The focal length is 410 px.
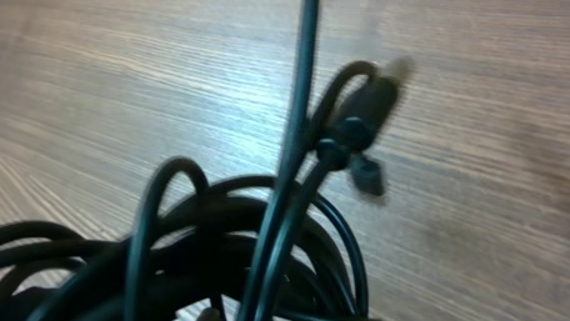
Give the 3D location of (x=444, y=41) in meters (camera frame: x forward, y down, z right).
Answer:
(0.237, -0.065, 0.086)

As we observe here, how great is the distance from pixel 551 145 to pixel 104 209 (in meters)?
0.284

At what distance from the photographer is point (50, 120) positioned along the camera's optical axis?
36.6 centimetres

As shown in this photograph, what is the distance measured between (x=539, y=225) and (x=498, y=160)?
0.112ft

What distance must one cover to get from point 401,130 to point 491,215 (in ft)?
0.201

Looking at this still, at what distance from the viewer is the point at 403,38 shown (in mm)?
247

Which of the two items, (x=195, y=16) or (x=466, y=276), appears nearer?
(x=466, y=276)

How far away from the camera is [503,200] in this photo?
20.0 cm

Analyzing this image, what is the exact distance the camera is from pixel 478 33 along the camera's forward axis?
23.1 centimetres

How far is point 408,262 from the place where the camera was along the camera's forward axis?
0.677ft

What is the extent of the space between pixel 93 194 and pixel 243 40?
0.555 feet

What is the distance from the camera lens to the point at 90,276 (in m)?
0.082

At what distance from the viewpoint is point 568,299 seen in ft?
0.588

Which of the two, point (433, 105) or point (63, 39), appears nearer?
point (433, 105)

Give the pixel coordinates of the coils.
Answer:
(216,281)

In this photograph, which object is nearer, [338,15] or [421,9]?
[421,9]

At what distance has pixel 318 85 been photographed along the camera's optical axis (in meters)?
0.259

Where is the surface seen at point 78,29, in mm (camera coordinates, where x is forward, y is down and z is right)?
(392, -133, -209)
